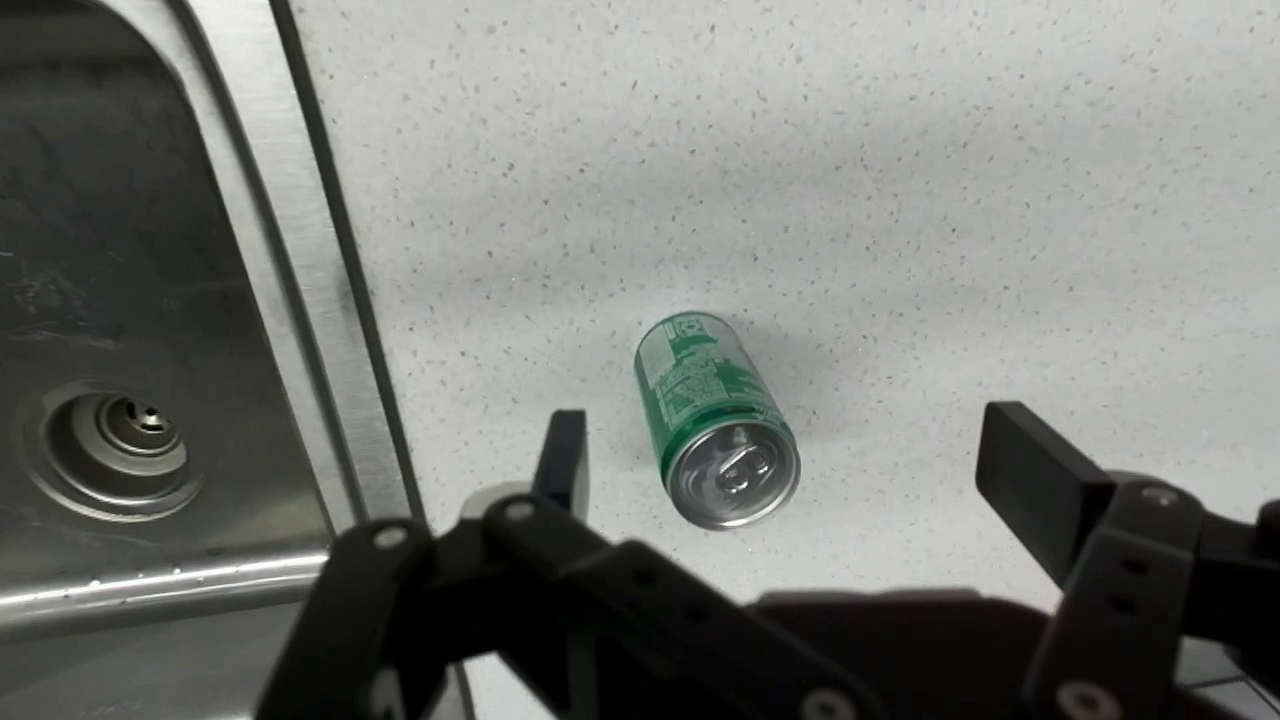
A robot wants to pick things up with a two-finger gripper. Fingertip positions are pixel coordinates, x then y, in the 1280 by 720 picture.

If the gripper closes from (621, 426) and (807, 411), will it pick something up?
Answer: Yes

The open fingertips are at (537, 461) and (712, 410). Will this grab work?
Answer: No

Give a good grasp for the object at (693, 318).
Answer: [[634, 466], [800, 400]]

